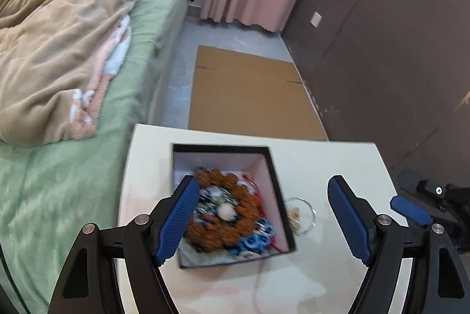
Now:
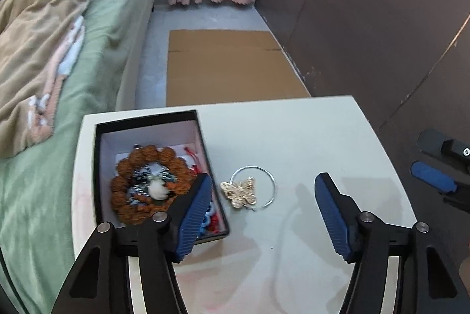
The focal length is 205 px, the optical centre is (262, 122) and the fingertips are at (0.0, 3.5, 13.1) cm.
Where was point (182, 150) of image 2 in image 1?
[241, 176]
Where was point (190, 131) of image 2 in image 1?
[253, 162]
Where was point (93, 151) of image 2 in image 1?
[169, 169]
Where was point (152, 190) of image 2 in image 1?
[223, 212]
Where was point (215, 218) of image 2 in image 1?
[273, 239]
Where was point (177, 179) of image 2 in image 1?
[242, 203]
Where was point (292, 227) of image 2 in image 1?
[327, 248]
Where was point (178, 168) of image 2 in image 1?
[243, 194]
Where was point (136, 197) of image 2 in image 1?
[205, 216]
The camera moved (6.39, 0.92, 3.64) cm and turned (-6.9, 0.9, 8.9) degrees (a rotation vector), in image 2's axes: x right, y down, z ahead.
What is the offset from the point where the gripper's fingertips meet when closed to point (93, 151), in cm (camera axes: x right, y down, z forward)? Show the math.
Same point in image 1: (169, 169)
Lens distortion: too large to triangulate
Depth by eye: about 12.5 cm
Right of the camera: about -13.9 cm
Down from the camera: about 2.3 cm
From the fingertips = (right, down, depth) - fingertips = (-13.9, 2.3, 12.5) - (0.0, 3.5, 13.1) = (-13.9, -1.2, -0.6) cm
Between the fingers? no
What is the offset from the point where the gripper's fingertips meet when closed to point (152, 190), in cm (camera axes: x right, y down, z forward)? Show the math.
Same point in image 1: (223, 212)
Lens distortion: too large to triangulate
Depth by eye: about 14.5 cm
Right of the camera: about -9.1 cm
Down from the camera: about 5.6 cm
From the fingertips = (right, down, depth) - fingertips = (-9.1, 5.6, 14.5) - (0.0, 3.5, 13.1) = (-9.1, 2.1, 1.4) cm
Between the fingers? no
